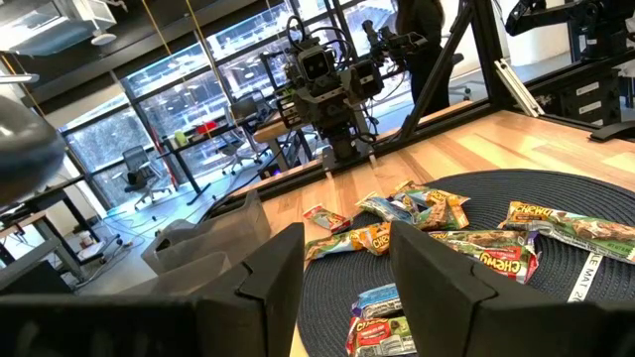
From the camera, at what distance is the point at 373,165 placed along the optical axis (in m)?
0.723

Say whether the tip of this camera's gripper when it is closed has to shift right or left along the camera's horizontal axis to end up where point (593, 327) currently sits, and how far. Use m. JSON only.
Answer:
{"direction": "right", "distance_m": 0.020}

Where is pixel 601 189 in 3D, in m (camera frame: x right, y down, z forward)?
(0.319, 0.009, 0.360)

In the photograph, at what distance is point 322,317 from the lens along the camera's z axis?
0.354 meters

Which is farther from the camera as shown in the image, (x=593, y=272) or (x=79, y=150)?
(x=79, y=150)

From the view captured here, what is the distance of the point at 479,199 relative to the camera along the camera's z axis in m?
0.437

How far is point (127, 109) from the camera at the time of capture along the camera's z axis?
412.5 centimetres

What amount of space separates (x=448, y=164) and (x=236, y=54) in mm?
3825

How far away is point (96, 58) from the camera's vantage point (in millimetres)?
3941

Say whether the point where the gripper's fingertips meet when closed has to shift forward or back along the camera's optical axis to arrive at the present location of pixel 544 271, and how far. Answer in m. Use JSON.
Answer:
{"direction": "forward", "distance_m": 0.186}

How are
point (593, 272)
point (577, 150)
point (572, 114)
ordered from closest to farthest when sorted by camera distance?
point (593, 272) → point (577, 150) → point (572, 114)

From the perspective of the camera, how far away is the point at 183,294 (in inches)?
16.90

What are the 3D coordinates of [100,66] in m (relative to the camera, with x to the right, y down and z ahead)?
(-2.736, -1.438, 3.976)

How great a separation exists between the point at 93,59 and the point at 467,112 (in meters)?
4.697

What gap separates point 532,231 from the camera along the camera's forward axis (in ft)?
1.094

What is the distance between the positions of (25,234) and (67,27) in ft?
7.532

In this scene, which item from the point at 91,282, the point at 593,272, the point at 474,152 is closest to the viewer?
the point at 593,272

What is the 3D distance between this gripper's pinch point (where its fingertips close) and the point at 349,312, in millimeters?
267

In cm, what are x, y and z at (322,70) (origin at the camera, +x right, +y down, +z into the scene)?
(0.6, -20.1, 58.1)

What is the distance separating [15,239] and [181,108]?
2167 millimetres

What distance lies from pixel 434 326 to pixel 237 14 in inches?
168.07

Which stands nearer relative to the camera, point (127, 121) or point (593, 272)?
point (593, 272)

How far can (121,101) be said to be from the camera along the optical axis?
13.466ft

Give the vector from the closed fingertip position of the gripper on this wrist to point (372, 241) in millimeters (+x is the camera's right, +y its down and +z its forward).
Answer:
(61, 60, 319)

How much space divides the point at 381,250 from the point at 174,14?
431.0cm

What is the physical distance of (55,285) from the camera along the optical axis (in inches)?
112.42
